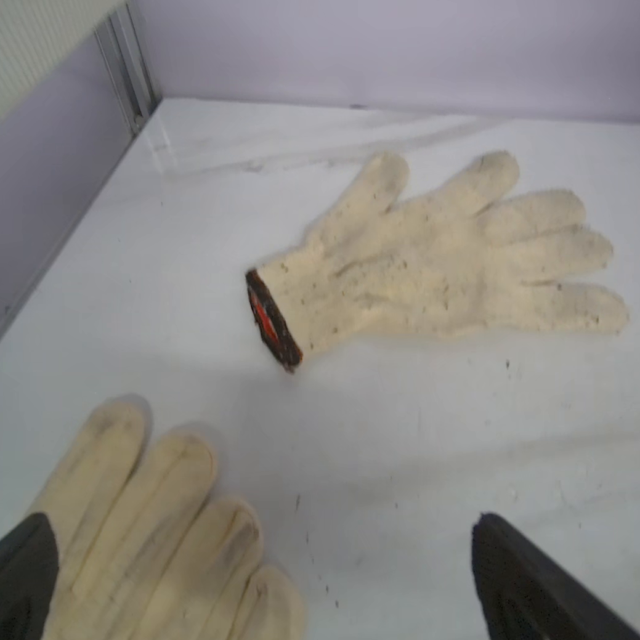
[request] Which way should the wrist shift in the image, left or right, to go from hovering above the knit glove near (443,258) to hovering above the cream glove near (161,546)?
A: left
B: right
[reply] A
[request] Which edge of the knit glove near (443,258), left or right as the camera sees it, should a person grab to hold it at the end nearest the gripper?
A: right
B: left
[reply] B
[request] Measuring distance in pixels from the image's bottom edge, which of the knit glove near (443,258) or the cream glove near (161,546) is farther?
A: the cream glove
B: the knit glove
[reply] B
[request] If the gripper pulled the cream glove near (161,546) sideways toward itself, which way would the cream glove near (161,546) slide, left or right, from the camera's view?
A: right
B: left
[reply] A
